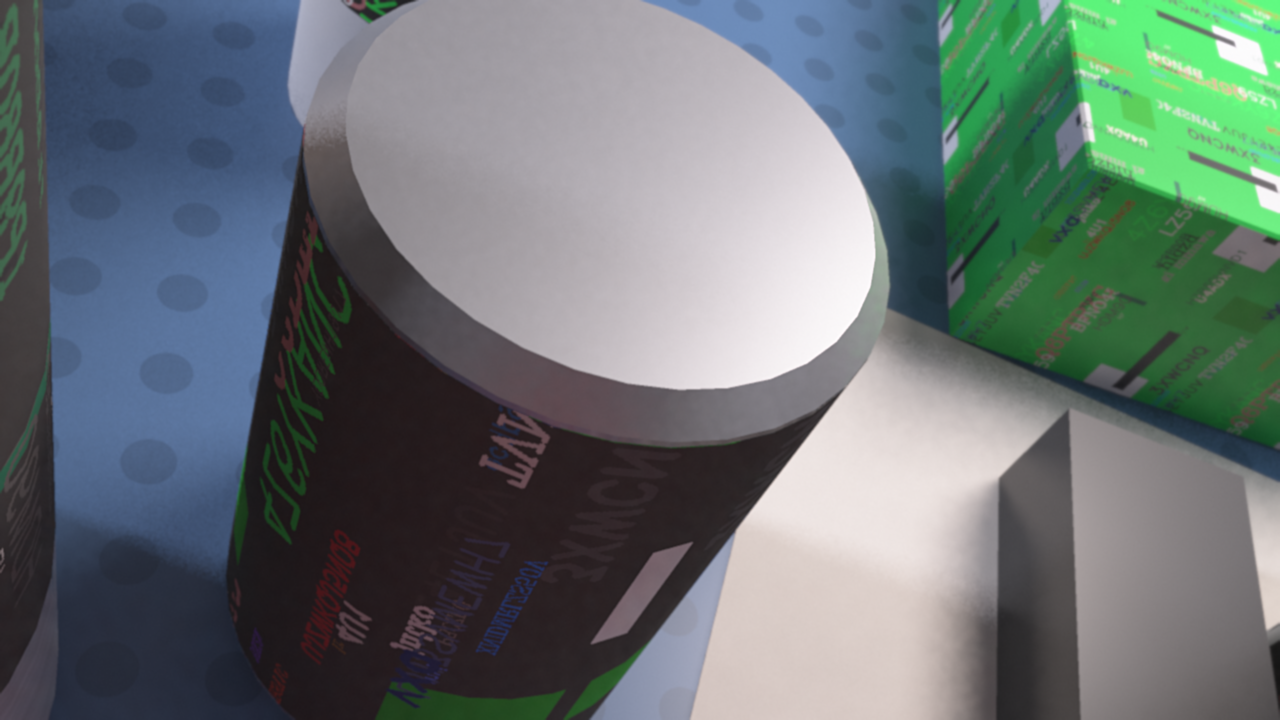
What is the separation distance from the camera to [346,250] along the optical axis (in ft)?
0.448

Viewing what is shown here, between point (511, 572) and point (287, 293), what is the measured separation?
43 mm

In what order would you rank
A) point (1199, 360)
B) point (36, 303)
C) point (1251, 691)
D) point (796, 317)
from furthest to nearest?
1. point (1199, 360)
2. point (1251, 691)
3. point (796, 317)
4. point (36, 303)

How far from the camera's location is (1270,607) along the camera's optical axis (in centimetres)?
30.3

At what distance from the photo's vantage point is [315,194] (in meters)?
0.140

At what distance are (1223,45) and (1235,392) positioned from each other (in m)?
0.089

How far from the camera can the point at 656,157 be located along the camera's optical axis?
0.515ft

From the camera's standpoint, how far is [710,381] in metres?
0.138

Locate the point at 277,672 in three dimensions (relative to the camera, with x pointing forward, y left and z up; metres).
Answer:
(0.203, 0.057, -0.049)

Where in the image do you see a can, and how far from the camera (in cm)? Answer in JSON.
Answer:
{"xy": [532, 353], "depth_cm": 13.2}

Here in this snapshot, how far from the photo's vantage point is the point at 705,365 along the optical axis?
139 mm

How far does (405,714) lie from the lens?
19.2 cm

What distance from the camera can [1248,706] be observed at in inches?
9.60

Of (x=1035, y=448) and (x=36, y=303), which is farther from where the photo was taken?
(x=1035, y=448)

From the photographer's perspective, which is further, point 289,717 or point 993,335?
point 993,335

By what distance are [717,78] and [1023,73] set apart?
18.5cm

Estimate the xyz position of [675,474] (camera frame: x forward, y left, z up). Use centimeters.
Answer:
(14.3, -0.4, -1.3)

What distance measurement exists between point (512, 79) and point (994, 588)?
17.4cm
